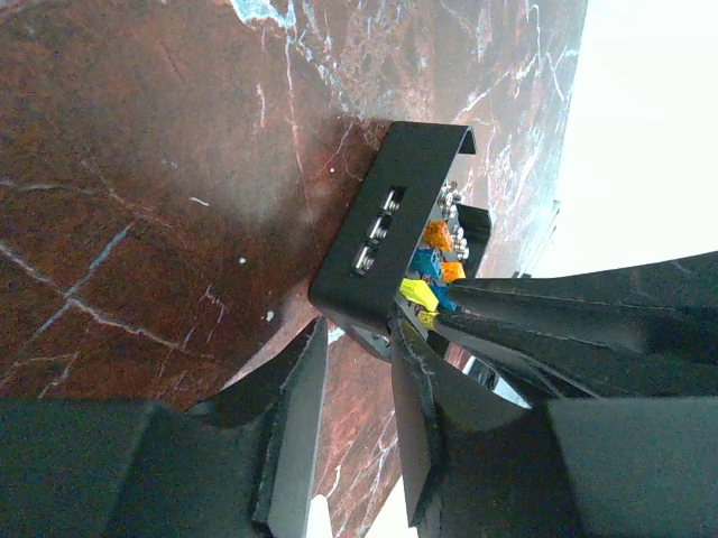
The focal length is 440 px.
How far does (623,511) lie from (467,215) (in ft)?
0.66

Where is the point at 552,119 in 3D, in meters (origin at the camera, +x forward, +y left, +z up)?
(0.473, -0.209, 0.164)

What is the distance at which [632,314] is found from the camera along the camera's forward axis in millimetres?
120

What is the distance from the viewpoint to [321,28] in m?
0.13

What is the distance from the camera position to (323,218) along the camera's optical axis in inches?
6.12

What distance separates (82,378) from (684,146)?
0.70 meters

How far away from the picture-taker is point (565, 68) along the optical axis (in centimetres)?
47.2

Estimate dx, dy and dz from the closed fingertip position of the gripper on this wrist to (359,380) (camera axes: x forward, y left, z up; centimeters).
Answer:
(6.4, -0.6, -3.6)

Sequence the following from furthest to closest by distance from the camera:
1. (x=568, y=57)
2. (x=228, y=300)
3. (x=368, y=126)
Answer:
(x=568, y=57) > (x=368, y=126) > (x=228, y=300)

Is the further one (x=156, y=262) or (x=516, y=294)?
(x=516, y=294)

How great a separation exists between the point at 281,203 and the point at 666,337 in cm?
11.7

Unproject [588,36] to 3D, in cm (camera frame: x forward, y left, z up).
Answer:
(54.3, -28.5, 29.3)

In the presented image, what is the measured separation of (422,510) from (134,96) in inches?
3.84

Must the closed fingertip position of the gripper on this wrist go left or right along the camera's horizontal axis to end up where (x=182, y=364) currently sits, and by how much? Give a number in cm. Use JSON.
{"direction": "left", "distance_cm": 4.1}

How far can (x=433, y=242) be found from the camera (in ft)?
0.57

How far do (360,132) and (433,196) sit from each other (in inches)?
1.46

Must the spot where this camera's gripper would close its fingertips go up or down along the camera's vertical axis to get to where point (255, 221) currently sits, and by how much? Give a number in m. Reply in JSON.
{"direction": "up", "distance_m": 0.032}

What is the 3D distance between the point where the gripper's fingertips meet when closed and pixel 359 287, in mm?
14

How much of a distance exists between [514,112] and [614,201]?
0.40m

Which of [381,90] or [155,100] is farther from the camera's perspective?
[381,90]

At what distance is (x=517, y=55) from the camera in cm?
31.0

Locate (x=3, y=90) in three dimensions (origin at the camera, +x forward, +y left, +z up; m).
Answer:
(0.071, 0.058, 0.029)

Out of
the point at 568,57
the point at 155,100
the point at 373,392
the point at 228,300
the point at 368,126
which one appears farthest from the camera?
the point at 568,57

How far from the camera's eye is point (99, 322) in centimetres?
9.4

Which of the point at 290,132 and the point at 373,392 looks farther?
the point at 373,392

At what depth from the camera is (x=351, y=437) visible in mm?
222

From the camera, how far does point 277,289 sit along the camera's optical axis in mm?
143
